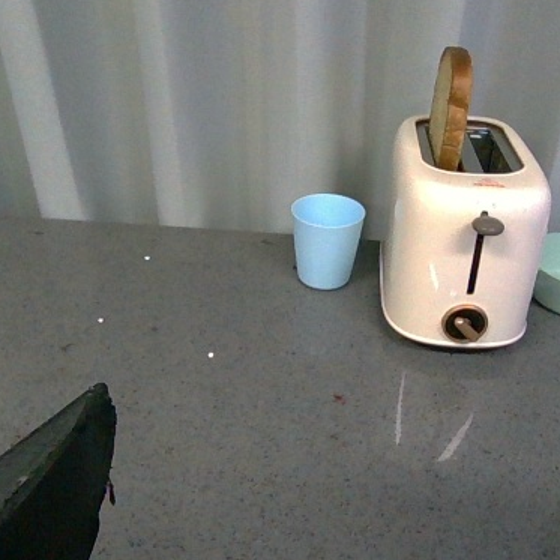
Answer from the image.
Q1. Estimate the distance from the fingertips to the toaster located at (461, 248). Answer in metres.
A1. 0.418

